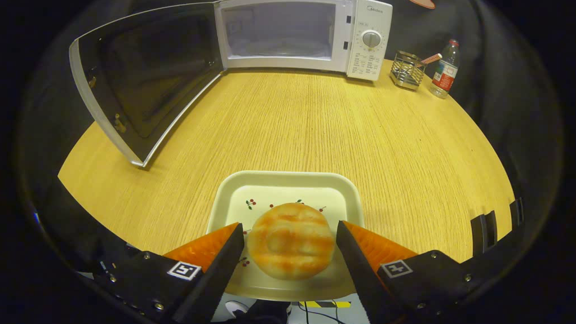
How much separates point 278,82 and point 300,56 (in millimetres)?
94

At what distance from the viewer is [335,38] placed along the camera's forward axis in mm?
296

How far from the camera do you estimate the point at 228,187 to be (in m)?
0.203

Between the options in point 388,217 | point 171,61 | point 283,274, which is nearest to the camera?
point 283,274

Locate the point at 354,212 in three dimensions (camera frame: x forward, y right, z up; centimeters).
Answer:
(17.6, 6.8, -6.0)

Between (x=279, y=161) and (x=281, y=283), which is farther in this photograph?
(x=279, y=161)

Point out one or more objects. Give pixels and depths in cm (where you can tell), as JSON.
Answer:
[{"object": "small wire holder", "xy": [408, 69]}, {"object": "wooden bench", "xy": [320, 124], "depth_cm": 28.2}, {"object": "round bun", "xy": [291, 241]}, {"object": "plastic bottle", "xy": [445, 69]}, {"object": "cream tray", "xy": [286, 183], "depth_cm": 21.0}]

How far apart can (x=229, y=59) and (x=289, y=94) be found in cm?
20.6

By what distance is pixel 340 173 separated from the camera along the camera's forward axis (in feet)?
0.730

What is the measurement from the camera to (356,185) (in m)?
0.209

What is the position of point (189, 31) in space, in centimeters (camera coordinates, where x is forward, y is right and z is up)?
(23.0, -19.8, 29.0)

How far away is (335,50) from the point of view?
0.321 meters

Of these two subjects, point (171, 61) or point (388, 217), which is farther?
point (171, 61)

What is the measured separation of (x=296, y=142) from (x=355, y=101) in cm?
16.9

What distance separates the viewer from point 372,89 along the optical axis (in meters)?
0.356

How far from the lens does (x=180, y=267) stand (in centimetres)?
6.7

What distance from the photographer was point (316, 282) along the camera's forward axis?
139 mm

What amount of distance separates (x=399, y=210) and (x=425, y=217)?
1.61 inches
